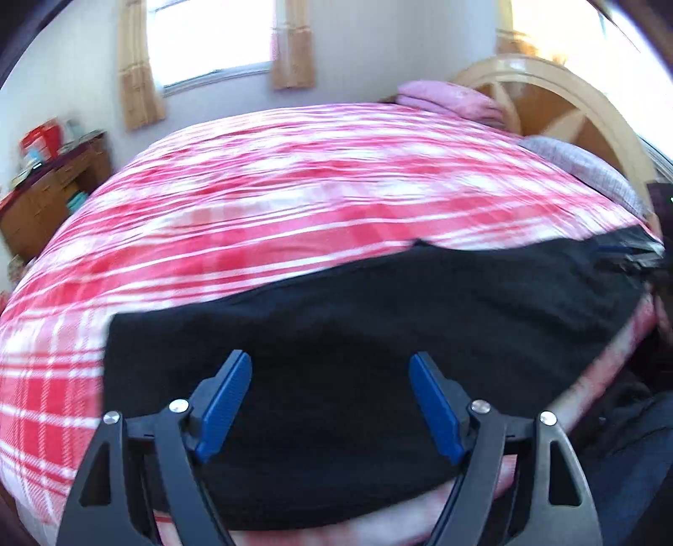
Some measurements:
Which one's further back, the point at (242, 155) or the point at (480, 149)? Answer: The point at (480, 149).
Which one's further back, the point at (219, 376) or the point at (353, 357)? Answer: The point at (353, 357).
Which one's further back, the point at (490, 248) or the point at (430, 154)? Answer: The point at (430, 154).
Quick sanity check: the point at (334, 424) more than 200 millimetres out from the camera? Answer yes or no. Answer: No.
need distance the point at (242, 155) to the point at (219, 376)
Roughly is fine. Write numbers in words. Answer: Four hundred ninety-six millimetres.
